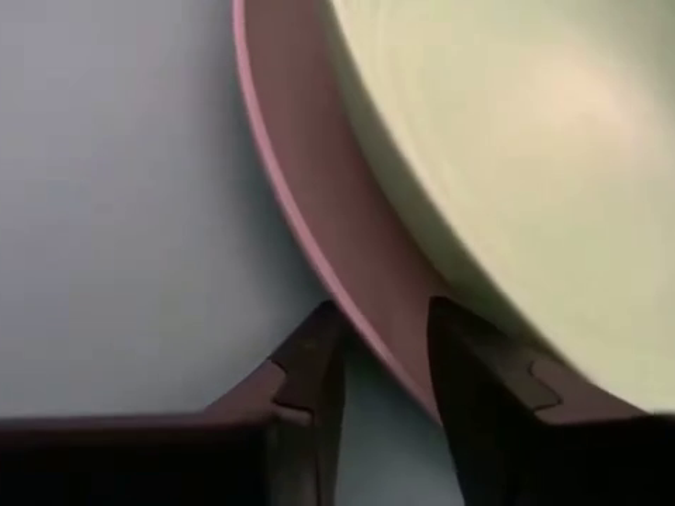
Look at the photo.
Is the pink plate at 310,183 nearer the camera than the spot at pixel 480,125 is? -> yes
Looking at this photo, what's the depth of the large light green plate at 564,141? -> 164 mm
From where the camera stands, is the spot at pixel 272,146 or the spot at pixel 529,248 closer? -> the spot at pixel 272,146
